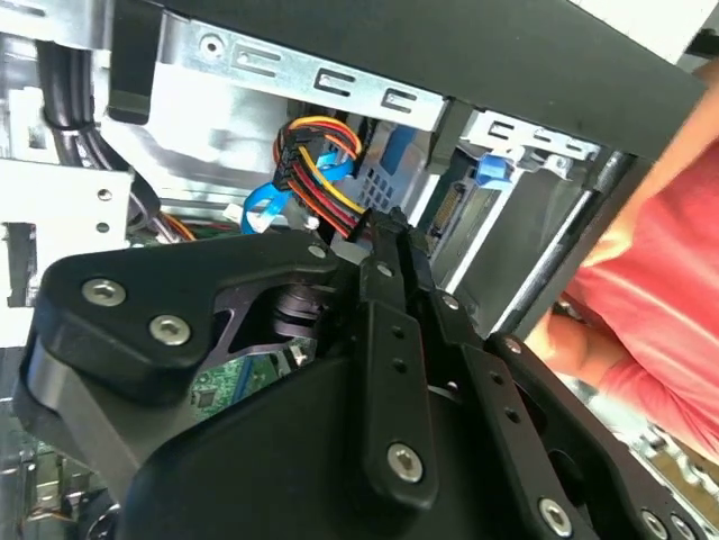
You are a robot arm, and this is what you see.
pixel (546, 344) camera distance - 0.651 metres
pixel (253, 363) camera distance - 0.392 metres
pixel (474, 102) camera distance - 0.141 metres
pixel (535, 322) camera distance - 0.254 metres
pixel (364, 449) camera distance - 0.062 metres
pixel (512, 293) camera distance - 0.245 metres
